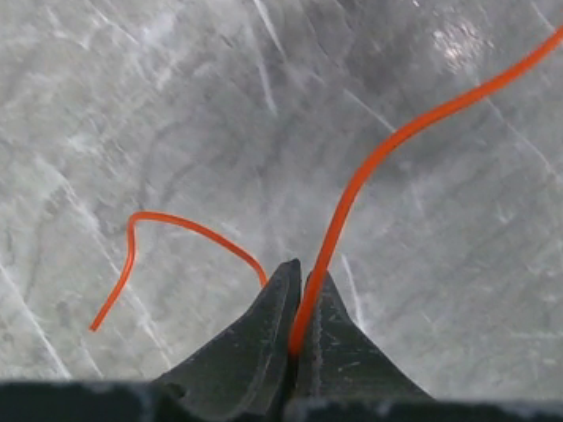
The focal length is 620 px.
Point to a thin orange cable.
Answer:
(462, 100)

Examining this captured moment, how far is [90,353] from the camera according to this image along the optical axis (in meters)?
0.217

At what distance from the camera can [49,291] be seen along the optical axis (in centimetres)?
20.5

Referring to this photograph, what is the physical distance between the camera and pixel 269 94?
163mm

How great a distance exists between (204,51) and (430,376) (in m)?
0.130

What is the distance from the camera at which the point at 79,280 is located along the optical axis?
0.202 meters

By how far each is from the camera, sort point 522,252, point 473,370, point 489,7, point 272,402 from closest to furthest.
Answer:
point 272,402 < point 489,7 < point 522,252 < point 473,370

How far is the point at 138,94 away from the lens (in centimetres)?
16.8

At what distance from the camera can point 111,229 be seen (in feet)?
0.625

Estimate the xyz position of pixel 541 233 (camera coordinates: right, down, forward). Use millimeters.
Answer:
(76, 7, 176)

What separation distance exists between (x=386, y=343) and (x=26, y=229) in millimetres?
118

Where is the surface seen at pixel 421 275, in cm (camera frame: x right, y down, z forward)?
(4.3, 2.0, 18.8)

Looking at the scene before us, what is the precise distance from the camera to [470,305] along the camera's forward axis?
0.629 feet

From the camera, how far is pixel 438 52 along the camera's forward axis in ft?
0.502

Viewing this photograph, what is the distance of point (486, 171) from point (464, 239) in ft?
0.075

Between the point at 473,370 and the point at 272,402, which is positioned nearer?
the point at 272,402

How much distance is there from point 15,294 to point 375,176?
123mm

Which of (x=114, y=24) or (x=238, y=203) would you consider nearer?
(x=114, y=24)
